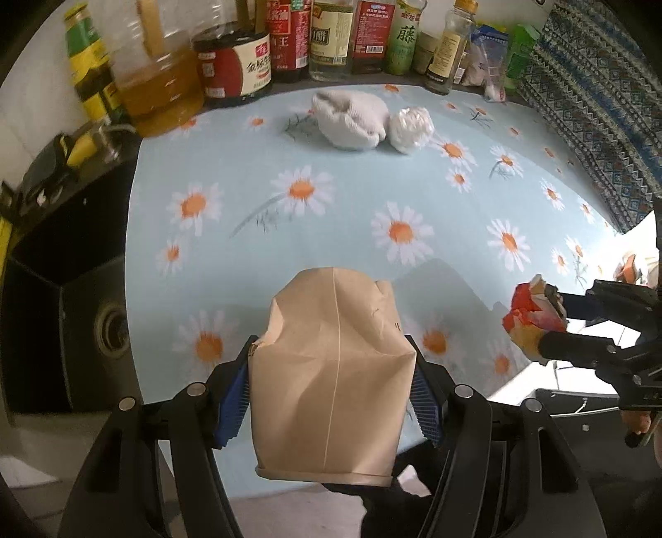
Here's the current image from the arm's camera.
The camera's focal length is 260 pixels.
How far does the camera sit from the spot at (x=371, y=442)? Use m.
The spot at (x=371, y=442) sits about 0.073 m away.
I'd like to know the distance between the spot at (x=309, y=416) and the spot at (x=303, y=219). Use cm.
About 16.9 cm apart.
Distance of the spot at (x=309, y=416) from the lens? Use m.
The spot at (x=309, y=416) sits about 0.079 m away.
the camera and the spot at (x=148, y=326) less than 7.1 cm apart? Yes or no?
No.
